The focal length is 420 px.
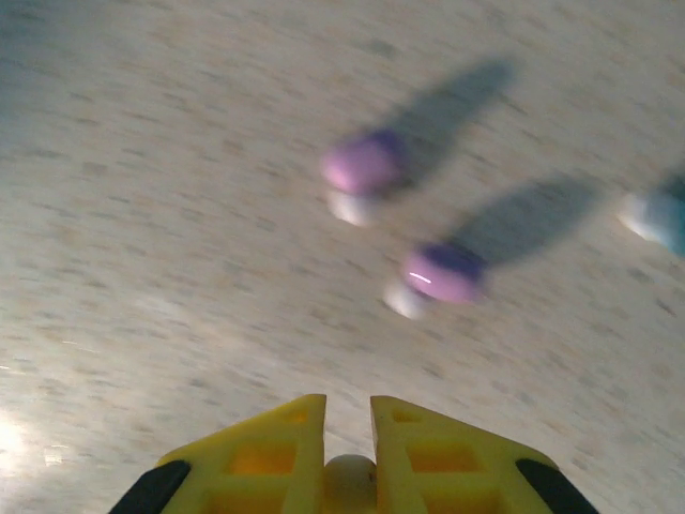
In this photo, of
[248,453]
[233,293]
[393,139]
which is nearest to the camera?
[248,453]

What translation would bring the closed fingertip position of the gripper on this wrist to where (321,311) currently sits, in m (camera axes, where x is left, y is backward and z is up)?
(0.008, -0.038, 0.019)

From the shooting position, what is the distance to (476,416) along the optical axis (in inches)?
5.15

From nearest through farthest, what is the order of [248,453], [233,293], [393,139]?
[248,453]
[393,139]
[233,293]

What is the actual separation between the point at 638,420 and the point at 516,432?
0.117 feet

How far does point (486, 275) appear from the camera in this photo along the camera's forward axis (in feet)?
0.406

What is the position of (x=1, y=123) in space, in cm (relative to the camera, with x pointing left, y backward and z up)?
(11.1, -13.4, 4.4)

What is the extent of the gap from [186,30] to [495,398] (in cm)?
14.5

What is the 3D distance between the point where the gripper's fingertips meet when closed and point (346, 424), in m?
0.047

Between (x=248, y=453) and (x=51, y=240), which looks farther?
(x=51, y=240)

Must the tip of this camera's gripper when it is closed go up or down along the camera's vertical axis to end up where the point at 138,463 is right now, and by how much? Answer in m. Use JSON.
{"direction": "down", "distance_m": 0.037}

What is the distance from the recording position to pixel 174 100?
12.6 cm

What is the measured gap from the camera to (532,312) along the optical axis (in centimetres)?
12.4

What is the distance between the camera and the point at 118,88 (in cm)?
12.8

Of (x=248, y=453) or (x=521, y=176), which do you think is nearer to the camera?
(x=248, y=453)

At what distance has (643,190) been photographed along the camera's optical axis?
4.54 inches

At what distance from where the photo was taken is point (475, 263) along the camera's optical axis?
11.5cm

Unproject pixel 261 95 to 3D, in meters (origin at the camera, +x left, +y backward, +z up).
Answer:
(0.024, -0.123, 0.049)

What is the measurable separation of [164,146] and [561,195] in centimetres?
11.9

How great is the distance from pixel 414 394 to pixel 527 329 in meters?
0.040

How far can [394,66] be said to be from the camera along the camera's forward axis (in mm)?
118

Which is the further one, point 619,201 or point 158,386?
point 158,386

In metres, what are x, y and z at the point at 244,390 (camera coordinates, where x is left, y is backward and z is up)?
(0.033, -0.139, -0.043)

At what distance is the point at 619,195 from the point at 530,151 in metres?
0.028

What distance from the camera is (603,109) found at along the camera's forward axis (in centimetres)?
11.3

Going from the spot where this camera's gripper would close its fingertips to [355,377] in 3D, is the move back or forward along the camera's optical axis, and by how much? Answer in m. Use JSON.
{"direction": "forward", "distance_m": 0.040}

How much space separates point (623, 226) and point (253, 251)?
0.356ft
